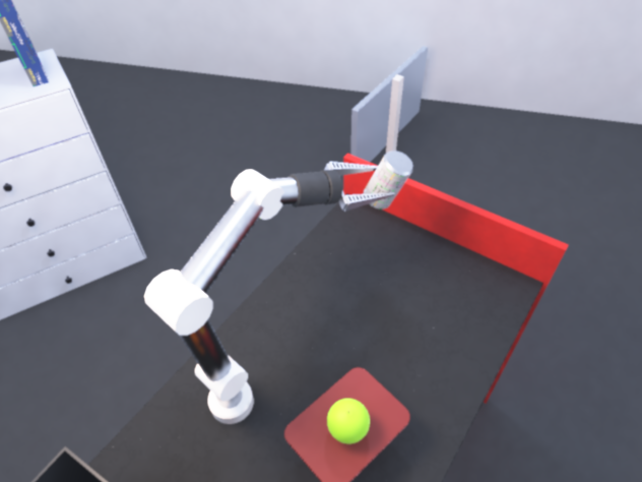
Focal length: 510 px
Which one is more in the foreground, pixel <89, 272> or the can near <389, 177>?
The can near <389, 177>.

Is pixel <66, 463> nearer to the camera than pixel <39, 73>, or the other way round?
Pixel <66, 463>.

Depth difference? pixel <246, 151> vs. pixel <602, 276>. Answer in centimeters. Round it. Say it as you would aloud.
Sixty-one centimetres.

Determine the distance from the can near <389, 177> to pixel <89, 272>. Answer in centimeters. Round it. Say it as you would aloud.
One hundred fifty-seven centimetres.

